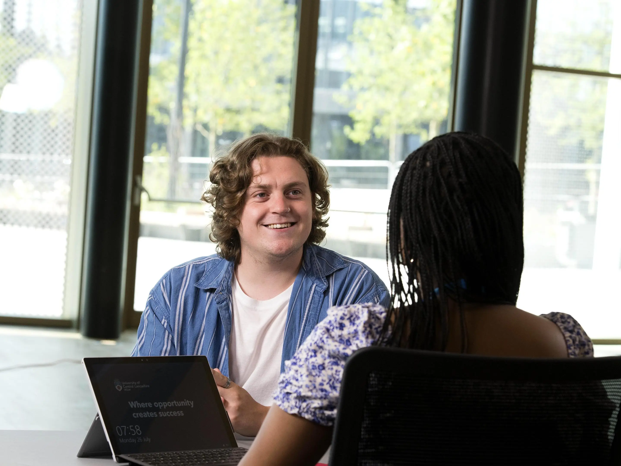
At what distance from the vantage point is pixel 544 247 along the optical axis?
6517 mm

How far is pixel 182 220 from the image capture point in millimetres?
5916

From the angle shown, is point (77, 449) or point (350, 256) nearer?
point (77, 449)

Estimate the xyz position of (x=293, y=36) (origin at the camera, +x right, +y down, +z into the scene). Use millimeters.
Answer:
(-133, -1492, 5918)

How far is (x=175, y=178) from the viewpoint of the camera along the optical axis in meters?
5.84

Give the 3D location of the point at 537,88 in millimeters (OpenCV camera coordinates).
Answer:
(1822, -1155, 6345)

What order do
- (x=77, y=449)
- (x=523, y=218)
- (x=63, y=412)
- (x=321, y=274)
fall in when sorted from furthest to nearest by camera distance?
1. (x=63, y=412)
2. (x=321, y=274)
3. (x=77, y=449)
4. (x=523, y=218)

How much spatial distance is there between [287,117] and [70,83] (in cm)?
163

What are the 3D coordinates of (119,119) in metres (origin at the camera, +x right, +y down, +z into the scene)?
(-1.32, -0.78, 5.33)

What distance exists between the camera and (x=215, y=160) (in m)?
2.21

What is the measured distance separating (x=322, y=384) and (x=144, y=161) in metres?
5.00

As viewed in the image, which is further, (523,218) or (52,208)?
(52,208)

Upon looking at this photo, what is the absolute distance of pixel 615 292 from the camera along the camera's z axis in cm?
664

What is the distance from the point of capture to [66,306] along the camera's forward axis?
5.67 metres

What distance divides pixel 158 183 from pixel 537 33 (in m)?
3.21

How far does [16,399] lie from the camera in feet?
12.6

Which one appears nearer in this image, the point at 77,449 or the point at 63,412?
the point at 77,449

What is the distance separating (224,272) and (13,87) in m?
4.11

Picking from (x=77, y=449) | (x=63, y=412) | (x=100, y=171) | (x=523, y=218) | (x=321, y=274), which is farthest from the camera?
(x=100, y=171)

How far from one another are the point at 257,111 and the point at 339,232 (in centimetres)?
114

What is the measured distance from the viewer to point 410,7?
6162 millimetres

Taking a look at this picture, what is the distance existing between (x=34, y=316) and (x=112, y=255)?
2.65 feet

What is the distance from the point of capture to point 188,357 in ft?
4.66
